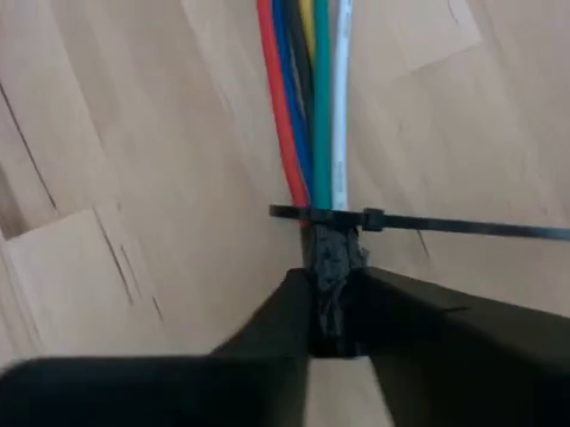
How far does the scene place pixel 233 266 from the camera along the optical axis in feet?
0.42

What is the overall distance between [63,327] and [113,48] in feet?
0.32

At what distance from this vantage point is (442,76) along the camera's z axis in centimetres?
12.6

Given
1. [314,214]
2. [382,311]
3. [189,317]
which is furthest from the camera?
[189,317]

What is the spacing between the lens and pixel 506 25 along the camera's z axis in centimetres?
12.5

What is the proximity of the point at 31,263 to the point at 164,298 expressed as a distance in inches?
1.92

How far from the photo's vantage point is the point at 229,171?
13.1 cm

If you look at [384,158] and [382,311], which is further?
[384,158]

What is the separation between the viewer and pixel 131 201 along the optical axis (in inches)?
5.24

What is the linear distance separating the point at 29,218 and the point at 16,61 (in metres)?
0.06

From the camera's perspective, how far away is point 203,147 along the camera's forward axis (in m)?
0.13

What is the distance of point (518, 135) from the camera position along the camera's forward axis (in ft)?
0.40

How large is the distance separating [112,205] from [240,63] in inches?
2.57

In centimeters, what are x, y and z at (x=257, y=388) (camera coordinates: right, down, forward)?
(-0.2, 1.5, 3.3)

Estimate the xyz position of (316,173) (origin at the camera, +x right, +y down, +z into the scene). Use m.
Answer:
(0.009, -0.012, 0.116)

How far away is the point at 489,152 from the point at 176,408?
124 millimetres

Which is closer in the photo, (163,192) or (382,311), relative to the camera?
(382,311)

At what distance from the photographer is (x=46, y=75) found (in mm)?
137

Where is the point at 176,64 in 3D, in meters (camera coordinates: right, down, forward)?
(-0.037, -0.051, 0.133)

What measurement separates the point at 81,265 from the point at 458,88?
0.461ft

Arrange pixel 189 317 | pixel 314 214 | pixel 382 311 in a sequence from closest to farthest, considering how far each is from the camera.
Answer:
pixel 382 311 → pixel 314 214 → pixel 189 317

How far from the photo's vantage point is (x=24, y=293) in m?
0.14
